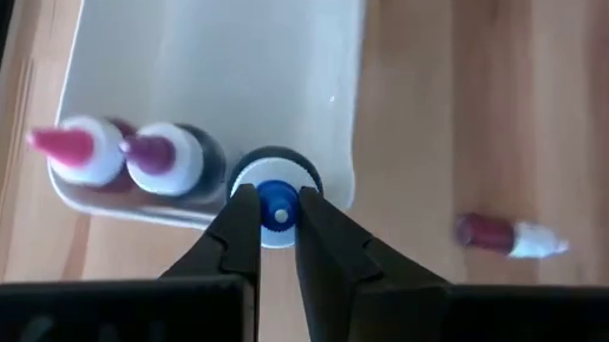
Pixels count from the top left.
**What is the direct line distance between the white tray at column 218, row 43 and the white cap at column 171, row 183? In centimetres, please. Use a full sentence.**
The actual distance between the white tray at column 218, row 43 and the white cap at column 171, row 183 is close to 13.6 cm.

**Jaw opening for the pink cap at column 66, row 144? In centimetres, please. Use a full sentence.**
The width of the pink cap at column 66, row 144 is 1.3 cm.

**Work out which of the white cap at column 171, row 183 and the white tray at column 218, row 43 is closer to the camera. Use a full sentence.**
Of the white cap at column 171, row 183 and the white tray at column 218, row 43, the shallower in depth is the white cap.

**Along the viewing direction, how far away is the pink cap at column 66, row 144? In centimetres, please. Use a full sentence.**
The estimated depth of the pink cap at column 66, row 144 from the camera is 14.9 cm.

